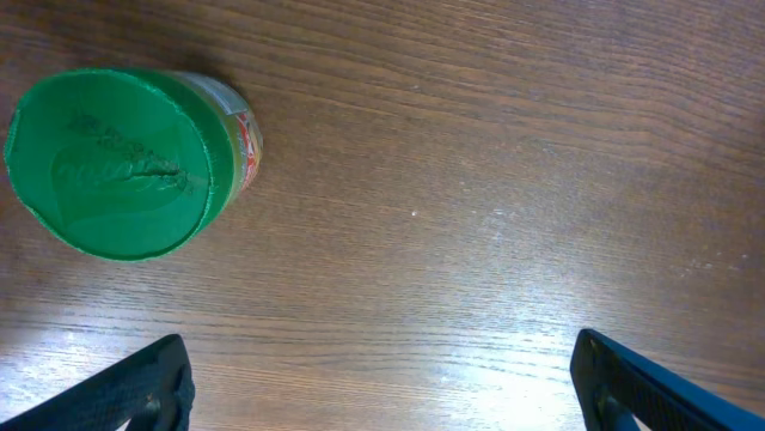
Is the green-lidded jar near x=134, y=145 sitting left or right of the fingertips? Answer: Left
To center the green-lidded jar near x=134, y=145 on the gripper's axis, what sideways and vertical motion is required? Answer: 8.2 cm to the left; 3.7 cm up
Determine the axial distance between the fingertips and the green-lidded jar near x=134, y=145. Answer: 5.4 cm
